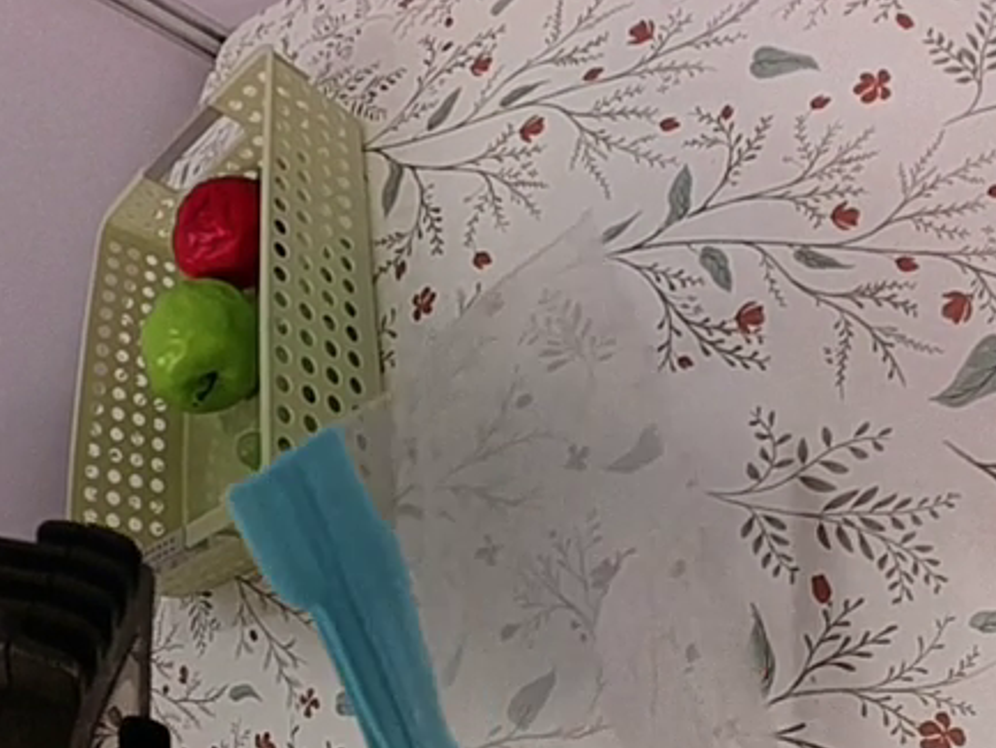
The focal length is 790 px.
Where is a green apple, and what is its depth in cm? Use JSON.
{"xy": [196, 339], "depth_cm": 41.2}
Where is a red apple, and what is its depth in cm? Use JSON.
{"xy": [217, 224], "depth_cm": 43.8}
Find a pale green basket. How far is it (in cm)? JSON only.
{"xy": [157, 466], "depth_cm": 49.8}
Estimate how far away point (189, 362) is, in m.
0.415
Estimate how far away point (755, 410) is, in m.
0.263
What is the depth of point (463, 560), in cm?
33.7
